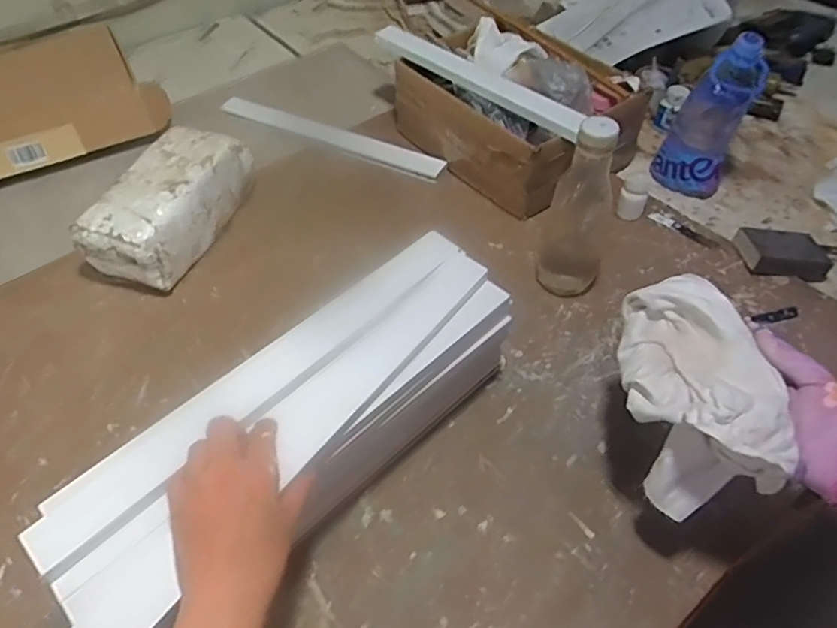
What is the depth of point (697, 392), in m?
0.443
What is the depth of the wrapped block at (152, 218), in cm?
79.4
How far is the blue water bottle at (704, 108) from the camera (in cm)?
80.9
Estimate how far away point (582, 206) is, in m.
0.626
